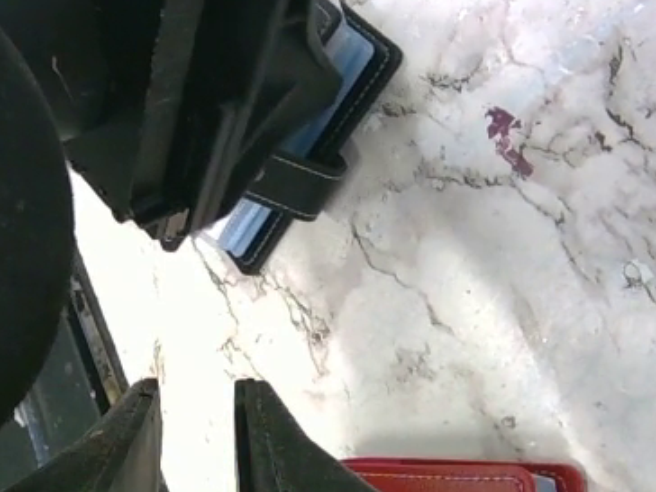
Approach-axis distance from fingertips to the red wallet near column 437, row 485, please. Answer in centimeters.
The red wallet near column 437, row 485: 1.1 centimeters.
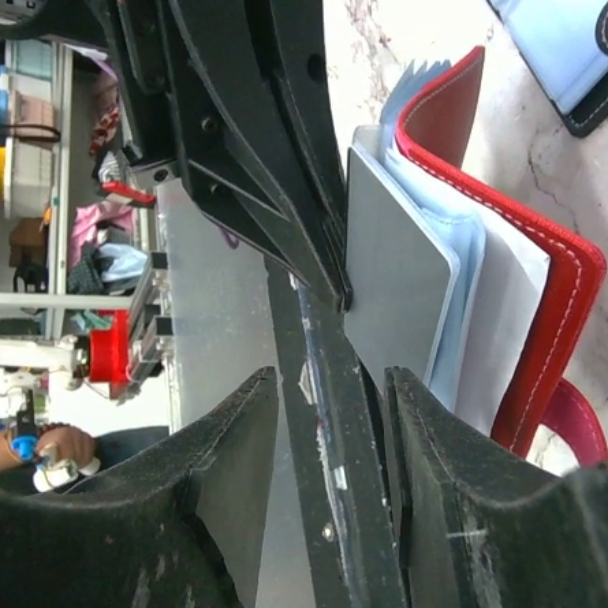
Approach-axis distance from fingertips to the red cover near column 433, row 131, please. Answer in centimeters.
The red cover near column 433, row 131: 7.4 centimeters.
